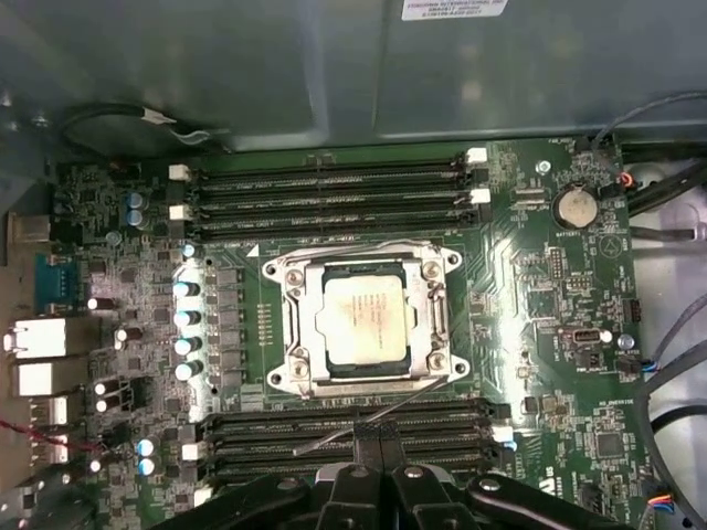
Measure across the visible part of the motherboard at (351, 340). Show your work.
Actual size ≈ 28.2 cm
Opposite edges: (92, 350), (638, 329)
Apparent size = √((638 - 92)² + (350 - 329)²) = 546 px
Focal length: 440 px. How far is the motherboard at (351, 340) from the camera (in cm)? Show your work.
Distance from the camera = focal length × actual size / apparent size = 440 × 28.2 / 546 = 22.7 cm
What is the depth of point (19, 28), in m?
0.121
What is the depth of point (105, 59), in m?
0.141
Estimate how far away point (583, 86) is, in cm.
18.0
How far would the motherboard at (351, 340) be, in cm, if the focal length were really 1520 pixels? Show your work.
Distance from the camera = focal length × actual size / apparent size = 1520 × 28.2 / 546 = 78.5 cm
